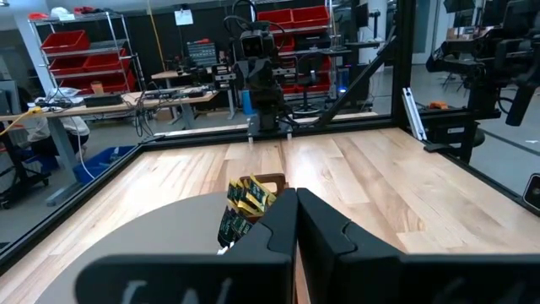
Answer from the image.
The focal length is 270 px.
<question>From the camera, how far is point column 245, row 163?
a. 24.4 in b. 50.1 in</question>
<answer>a.</answer>
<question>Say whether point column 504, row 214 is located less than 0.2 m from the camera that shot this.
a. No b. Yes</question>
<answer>a.</answer>
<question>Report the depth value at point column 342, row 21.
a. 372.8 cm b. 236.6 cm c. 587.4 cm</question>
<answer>a.</answer>
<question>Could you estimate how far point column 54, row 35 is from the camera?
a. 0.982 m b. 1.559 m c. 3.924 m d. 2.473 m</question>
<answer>c.</answer>
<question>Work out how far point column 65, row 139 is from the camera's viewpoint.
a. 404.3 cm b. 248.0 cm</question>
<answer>b.</answer>
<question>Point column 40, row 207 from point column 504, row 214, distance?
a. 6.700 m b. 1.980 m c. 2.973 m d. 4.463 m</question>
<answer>c.</answer>
